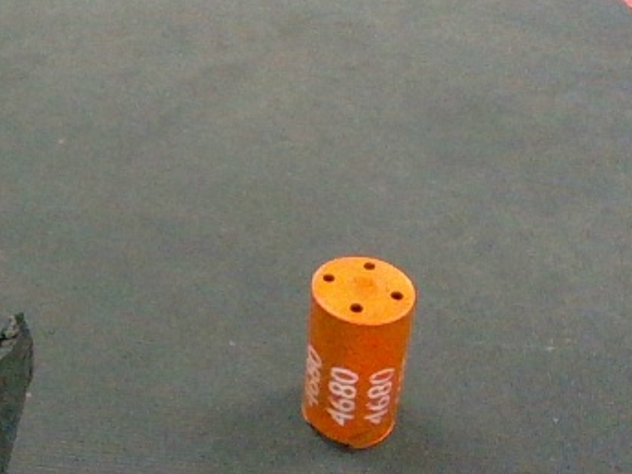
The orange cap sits 0.307m from the camera.
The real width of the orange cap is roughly 0.042m.
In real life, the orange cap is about 0.089m long.
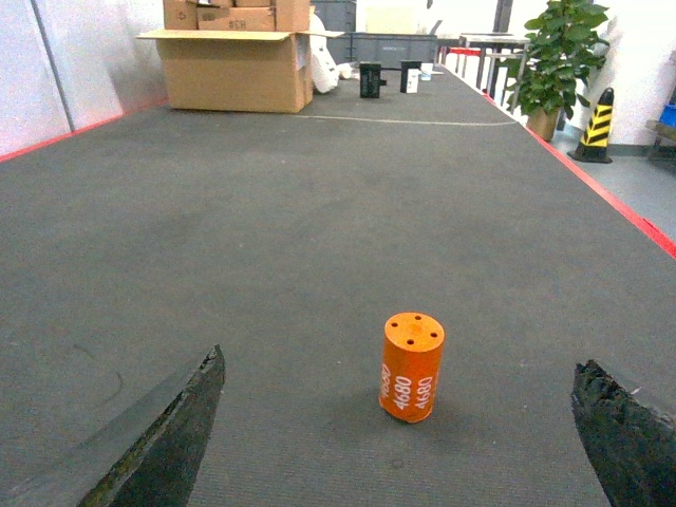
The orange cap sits 0.307m from the camera.
